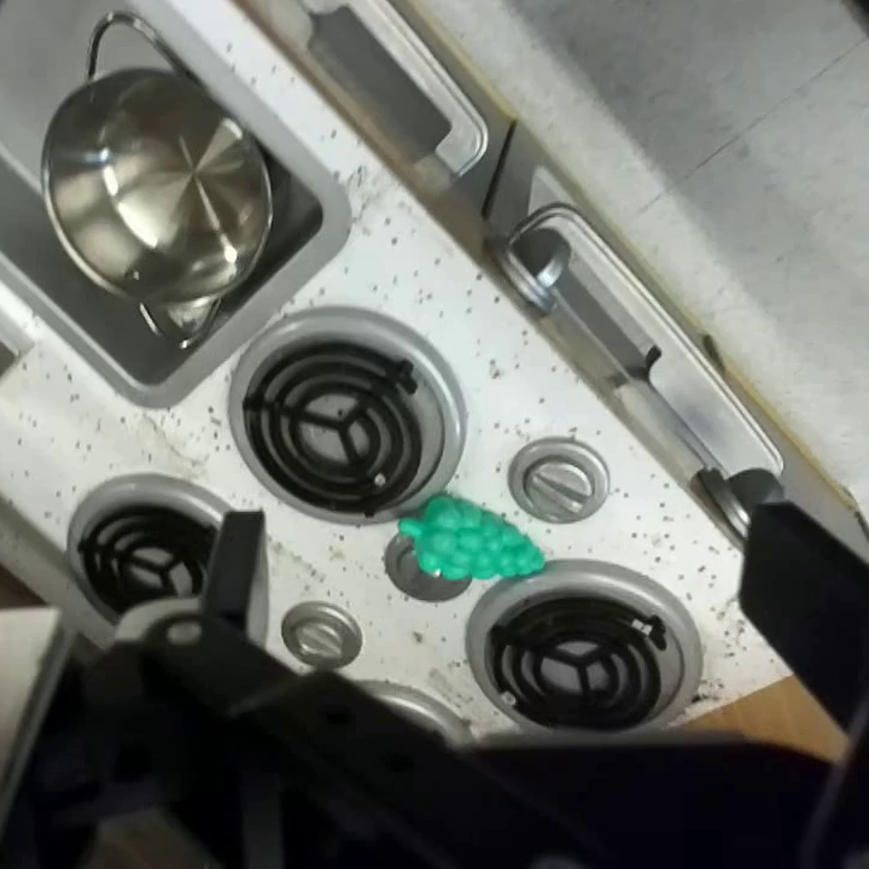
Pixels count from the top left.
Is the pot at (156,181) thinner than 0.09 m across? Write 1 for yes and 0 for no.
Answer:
0
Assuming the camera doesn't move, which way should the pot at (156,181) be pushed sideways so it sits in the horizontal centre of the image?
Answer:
right
